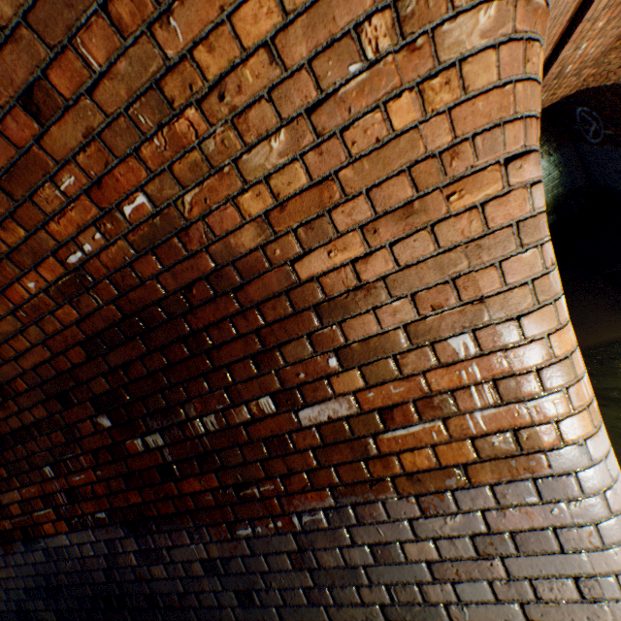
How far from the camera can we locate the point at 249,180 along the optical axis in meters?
1.02

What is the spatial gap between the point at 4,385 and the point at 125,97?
183cm

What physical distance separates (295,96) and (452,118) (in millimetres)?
444

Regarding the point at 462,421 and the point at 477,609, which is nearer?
the point at 462,421

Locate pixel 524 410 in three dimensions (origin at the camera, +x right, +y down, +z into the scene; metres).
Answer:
(0.71, 0.33, 1.03)

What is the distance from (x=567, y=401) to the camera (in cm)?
100

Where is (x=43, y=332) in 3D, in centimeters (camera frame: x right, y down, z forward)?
(-132, 11, 153)

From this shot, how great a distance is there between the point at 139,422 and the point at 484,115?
190cm

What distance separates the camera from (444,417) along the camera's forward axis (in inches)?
43.8

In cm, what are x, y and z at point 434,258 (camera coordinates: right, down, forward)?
(40, -17, 100)

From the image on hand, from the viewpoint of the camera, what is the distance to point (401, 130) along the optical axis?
887 mm

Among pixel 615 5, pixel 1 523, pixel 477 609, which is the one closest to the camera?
pixel 477 609

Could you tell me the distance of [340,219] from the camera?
103cm

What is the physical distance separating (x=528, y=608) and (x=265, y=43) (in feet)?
6.70

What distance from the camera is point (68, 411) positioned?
173 centimetres

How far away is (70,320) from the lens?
146 cm

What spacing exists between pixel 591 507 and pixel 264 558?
136 cm

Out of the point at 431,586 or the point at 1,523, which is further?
the point at 1,523

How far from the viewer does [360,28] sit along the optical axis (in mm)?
791

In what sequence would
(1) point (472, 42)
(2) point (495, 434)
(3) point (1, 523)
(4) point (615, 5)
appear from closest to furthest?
(1) point (472, 42) → (2) point (495, 434) → (3) point (1, 523) → (4) point (615, 5)

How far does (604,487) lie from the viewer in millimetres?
1019

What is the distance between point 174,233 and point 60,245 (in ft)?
1.68
